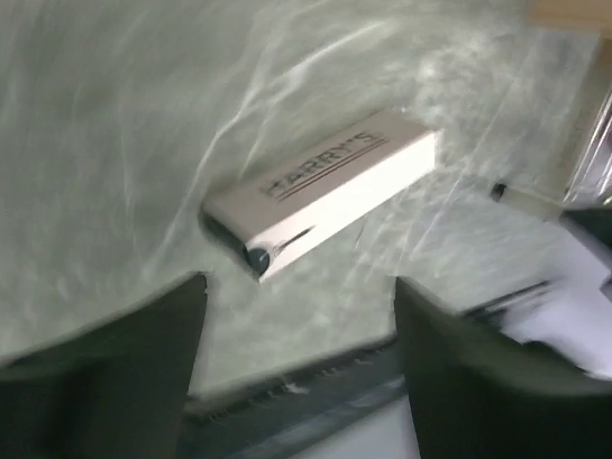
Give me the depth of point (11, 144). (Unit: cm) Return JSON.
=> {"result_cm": 20.8}
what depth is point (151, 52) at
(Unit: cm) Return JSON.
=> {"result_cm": 23.0}
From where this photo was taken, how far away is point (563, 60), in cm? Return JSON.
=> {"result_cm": 51.7}
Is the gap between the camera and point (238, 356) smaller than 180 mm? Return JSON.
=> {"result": false}
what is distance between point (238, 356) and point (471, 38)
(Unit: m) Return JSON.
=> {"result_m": 0.347}
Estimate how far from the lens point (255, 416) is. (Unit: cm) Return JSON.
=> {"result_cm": 41.4}
